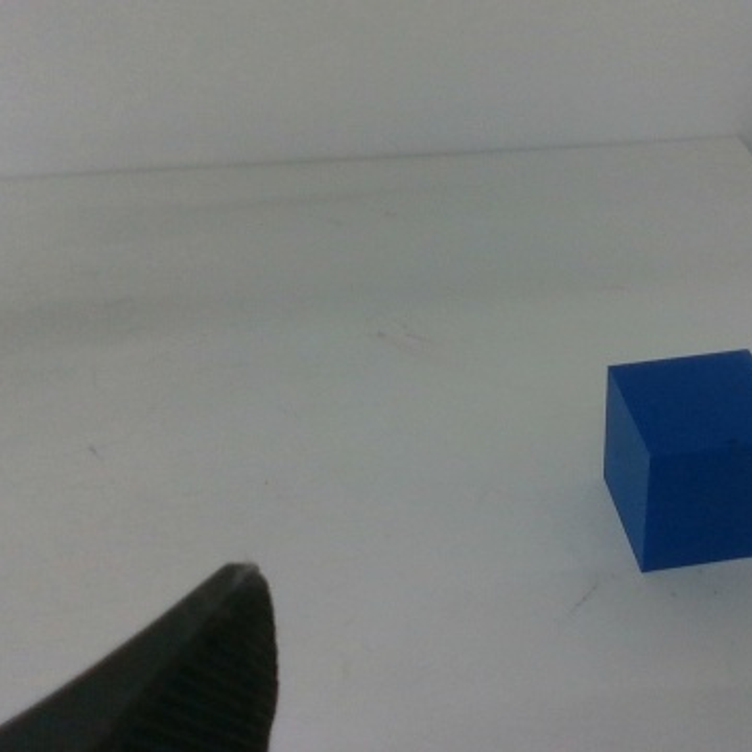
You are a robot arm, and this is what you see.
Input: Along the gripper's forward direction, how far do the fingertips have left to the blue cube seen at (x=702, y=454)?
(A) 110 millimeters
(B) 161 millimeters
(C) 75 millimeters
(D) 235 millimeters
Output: (B) 161 millimeters
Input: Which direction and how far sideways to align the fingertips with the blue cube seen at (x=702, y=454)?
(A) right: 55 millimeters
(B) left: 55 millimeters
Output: (A) right: 55 millimeters
